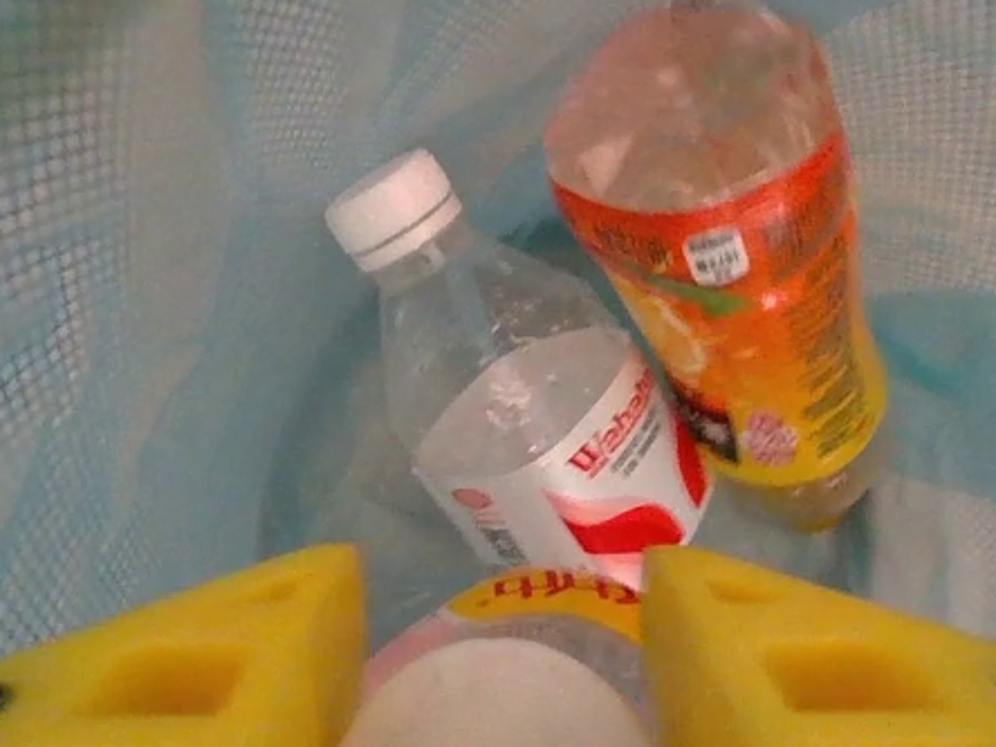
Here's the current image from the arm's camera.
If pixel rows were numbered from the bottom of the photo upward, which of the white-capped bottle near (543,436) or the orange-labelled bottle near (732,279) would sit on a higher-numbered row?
the orange-labelled bottle
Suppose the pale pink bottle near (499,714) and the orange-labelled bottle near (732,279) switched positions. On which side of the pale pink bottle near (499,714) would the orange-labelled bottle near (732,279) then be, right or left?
left
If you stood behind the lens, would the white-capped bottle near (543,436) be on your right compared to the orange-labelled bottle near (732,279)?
no
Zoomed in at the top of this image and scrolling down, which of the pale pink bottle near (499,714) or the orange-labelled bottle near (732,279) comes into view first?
the orange-labelled bottle
